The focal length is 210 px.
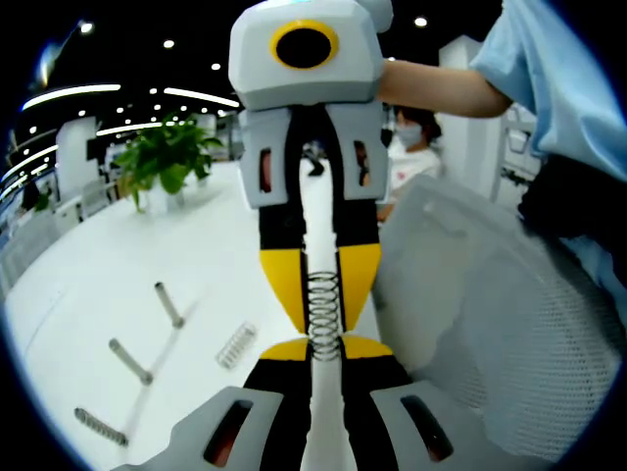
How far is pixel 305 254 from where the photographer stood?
0.103 metres

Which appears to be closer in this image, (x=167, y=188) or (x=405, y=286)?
(x=405, y=286)

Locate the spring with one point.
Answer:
(323, 304)

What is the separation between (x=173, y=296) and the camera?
0.221m

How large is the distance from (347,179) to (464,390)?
0.614 ft

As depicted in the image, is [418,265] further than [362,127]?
Yes

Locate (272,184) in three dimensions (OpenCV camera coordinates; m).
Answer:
(-0.024, -0.028, 0.102)

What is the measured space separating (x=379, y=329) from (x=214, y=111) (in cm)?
606.6

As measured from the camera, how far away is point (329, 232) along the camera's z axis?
407mm

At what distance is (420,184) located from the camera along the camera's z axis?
0.266 m

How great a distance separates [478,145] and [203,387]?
6.651ft

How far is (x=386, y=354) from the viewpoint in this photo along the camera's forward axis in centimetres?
7.7

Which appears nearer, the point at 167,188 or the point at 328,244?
the point at 328,244

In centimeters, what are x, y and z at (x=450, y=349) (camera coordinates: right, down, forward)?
(11.8, 9.9, 14.2)

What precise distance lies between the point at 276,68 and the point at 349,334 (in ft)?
0.722

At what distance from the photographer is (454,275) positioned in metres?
0.173

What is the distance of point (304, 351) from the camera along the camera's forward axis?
85 millimetres

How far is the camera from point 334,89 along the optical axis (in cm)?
8.6
